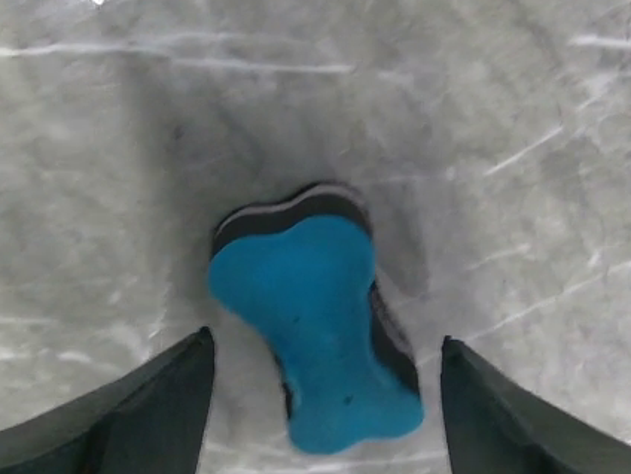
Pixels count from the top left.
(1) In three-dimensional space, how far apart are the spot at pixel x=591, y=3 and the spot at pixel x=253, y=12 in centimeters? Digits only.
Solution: 7.1
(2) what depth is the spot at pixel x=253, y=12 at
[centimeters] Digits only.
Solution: 12.0
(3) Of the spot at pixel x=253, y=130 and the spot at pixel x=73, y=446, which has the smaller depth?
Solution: spot at pixel x=73, y=446
